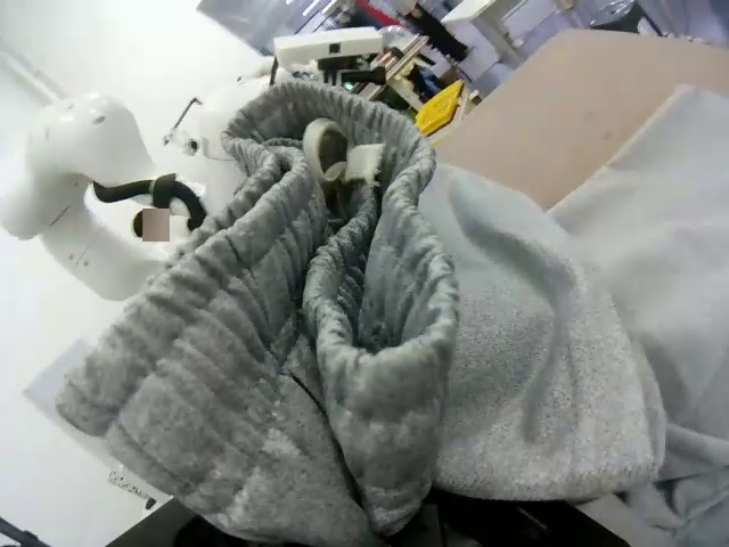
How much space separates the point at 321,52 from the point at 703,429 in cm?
33.4

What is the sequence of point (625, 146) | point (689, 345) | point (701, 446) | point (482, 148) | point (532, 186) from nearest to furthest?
1. point (701, 446)
2. point (689, 345)
3. point (625, 146)
4. point (532, 186)
5. point (482, 148)

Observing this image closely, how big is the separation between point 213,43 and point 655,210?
12.996 ft

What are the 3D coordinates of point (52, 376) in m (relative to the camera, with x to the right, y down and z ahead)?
(-0.678, 0.199, 0.697)

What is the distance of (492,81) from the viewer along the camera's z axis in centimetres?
332.6

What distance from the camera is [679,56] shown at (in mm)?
315

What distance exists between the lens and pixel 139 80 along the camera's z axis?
9.732 ft

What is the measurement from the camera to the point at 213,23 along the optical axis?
10.233ft

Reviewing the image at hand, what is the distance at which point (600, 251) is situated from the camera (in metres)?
0.294

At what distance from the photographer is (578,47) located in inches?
20.35

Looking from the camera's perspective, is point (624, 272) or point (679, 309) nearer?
point (679, 309)

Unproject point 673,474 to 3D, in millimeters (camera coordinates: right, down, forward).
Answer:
(161, 99, 156)

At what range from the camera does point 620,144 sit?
34.1 cm

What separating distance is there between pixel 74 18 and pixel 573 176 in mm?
4203

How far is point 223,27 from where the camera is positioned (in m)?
3.201

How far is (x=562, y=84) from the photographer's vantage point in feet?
1.622

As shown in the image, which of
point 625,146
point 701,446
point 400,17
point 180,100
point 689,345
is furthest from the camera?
point 400,17

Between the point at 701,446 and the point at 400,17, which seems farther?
the point at 400,17

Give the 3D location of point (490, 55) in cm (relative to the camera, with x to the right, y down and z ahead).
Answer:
(132.1, -242.4, 376.4)

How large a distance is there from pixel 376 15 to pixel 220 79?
1614 mm

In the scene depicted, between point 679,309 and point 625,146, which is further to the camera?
point 625,146

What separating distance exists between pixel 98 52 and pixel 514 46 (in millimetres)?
3847

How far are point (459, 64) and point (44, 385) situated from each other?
4874 mm
